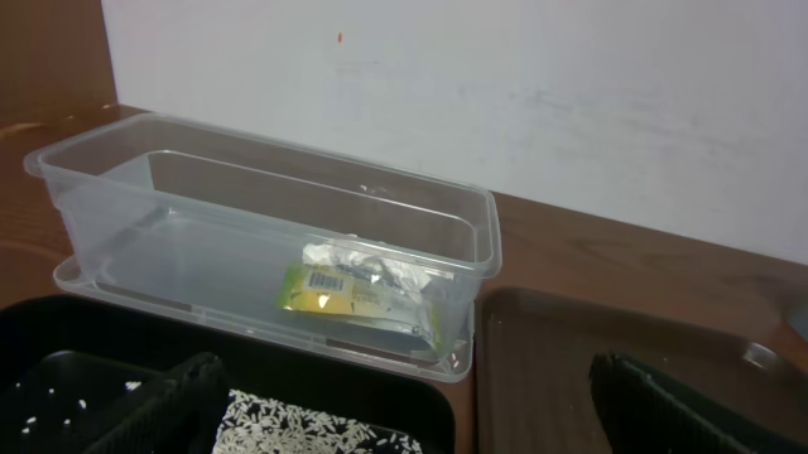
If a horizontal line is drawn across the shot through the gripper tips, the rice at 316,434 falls below it.
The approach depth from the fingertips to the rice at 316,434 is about 0.105 meters.
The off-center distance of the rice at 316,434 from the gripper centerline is 0.057 meters to the left.
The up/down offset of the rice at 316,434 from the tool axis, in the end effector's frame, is 0.161 meters down.
